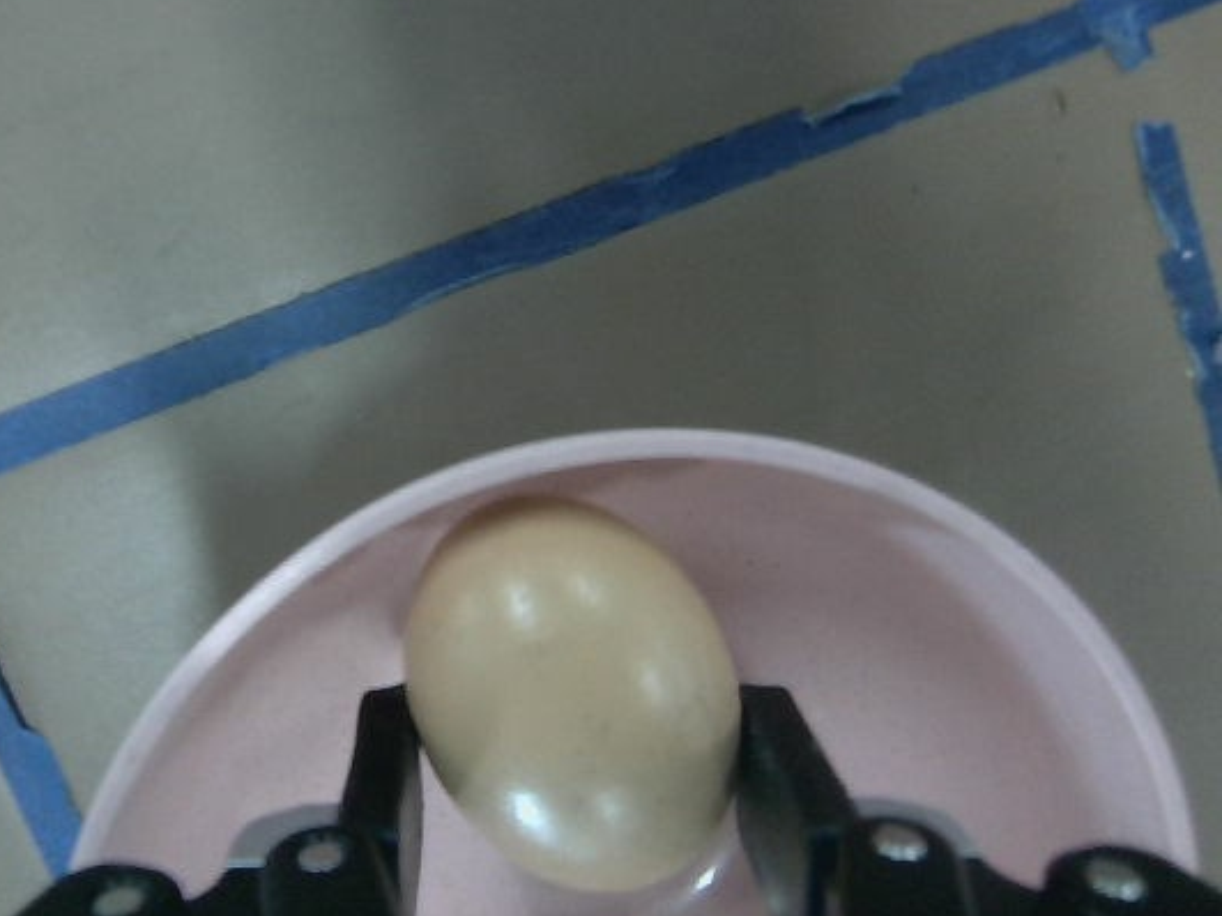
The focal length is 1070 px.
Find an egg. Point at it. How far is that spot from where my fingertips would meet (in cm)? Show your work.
Where the fingertips would meet: pixel (574, 755), depth: about 16.0 cm
Egg: pixel (574, 703), depth: about 14.8 cm
Forward = object depth - fingertip depth = 14.8 - 16.0 = -1.2 cm
Right of the fingertips: about -0.1 cm
Down from the fingertips: about -1.1 cm
Straight-line distance = sqrt(forward^2 + right^2 + down^2) = sqrt((-1.2)^2 + (-0.1)^2 + (-1.1)^2) = 1.6 cm
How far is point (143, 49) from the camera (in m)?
0.18
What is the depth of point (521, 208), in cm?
19.1
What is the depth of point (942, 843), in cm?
11.1
